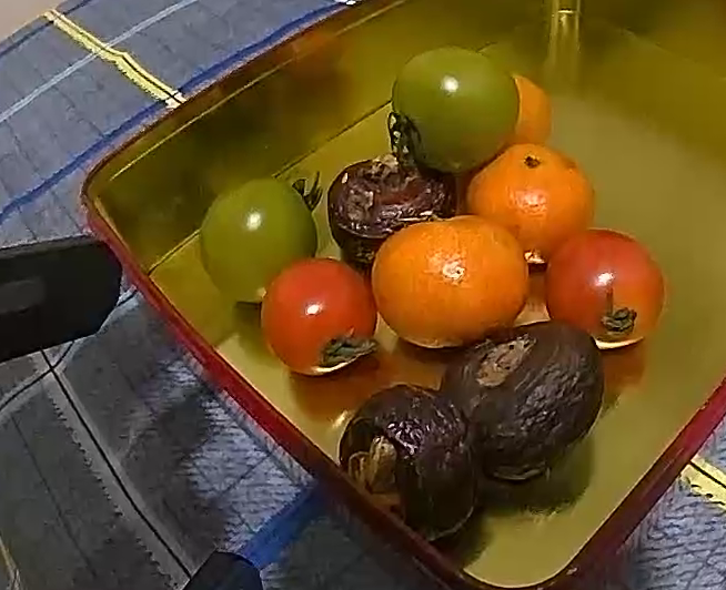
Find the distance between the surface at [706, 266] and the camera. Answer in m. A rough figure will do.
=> It's about 0.19 metres away.
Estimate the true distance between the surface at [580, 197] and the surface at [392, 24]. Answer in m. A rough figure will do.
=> It's about 0.11 metres.
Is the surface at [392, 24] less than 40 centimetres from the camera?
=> Yes.
